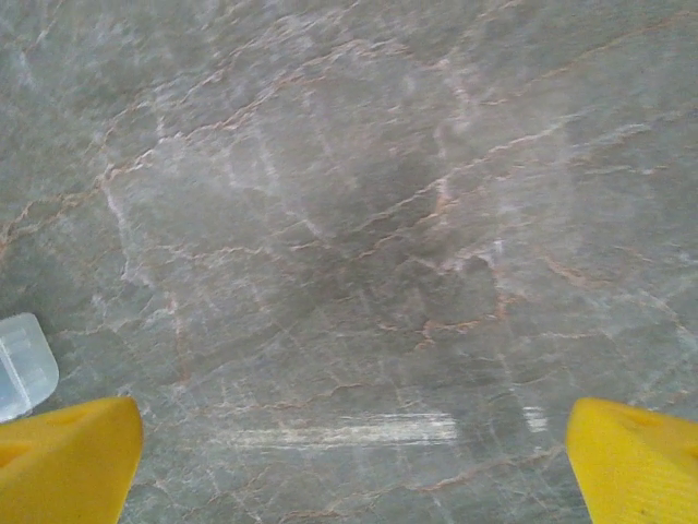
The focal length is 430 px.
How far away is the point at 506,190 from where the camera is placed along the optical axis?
6.43 inches

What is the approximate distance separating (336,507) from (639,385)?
0.14m

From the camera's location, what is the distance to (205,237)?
0.580 feet

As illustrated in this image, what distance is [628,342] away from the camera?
16.8 centimetres

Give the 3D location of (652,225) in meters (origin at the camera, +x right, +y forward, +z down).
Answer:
(0.114, 0.160, -0.013)

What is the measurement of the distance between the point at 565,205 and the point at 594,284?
0.109 ft

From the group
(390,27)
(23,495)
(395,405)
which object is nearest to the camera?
(23,495)

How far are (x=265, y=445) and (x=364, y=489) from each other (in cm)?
4.8

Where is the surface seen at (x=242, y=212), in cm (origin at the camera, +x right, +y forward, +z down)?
(-4.5, 17.4, -1.9)

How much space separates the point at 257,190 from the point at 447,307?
0.09 m

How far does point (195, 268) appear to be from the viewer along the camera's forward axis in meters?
0.18

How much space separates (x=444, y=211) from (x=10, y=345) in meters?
0.18

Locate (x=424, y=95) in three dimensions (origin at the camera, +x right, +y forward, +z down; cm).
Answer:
(2.7, 16.1, -6.2)

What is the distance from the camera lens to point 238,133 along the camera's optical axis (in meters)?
0.17

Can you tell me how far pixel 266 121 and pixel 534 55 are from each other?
4.08 inches

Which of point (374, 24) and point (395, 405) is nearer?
point (374, 24)

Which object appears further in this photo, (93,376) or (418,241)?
(93,376)

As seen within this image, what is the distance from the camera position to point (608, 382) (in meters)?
0.17

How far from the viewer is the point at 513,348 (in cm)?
17.2

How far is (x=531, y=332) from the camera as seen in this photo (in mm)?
171

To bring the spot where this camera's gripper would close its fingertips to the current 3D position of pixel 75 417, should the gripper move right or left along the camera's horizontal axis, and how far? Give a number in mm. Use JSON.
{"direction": "left", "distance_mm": 53}

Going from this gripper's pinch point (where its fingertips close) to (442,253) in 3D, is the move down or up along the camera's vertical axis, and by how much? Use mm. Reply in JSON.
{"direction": "up", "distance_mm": 37}

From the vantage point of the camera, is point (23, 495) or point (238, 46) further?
point (238, 46)

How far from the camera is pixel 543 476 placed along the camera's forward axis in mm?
180

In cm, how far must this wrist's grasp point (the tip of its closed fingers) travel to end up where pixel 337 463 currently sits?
10.9

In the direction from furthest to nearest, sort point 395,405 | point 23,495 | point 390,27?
point 395,405
point 390,27
point 23,495

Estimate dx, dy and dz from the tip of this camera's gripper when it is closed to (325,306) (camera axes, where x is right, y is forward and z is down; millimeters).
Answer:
(-12, 83, -15)
